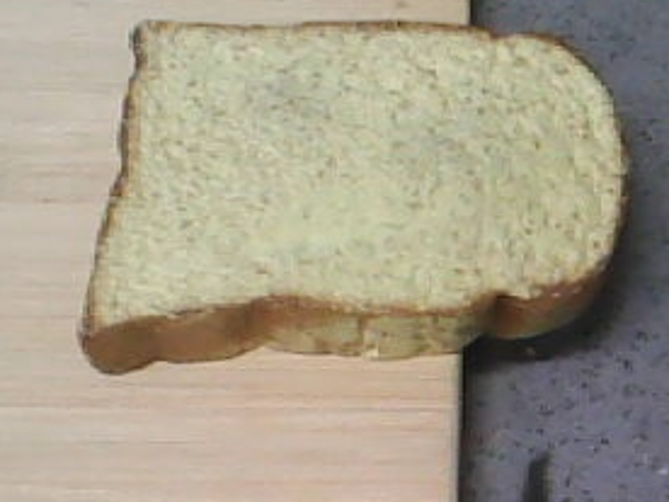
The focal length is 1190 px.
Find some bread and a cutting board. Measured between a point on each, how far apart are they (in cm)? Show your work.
Bread: at (355, 195), depth ≈ 32.0 cm
Cutting board: at (13, 241), depth ≈ 33.0 cm
Gap across the image ≈ 9.6 cm
Depth gap = 33.0 - 32.0 = 1.0 cm
Distance = √(gap across the image² + depth gap²) = √(9.6² + 1.0²) = 9.7 cm
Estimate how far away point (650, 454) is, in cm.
31.0
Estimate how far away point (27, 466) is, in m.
0.288
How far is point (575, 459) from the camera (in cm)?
30.9
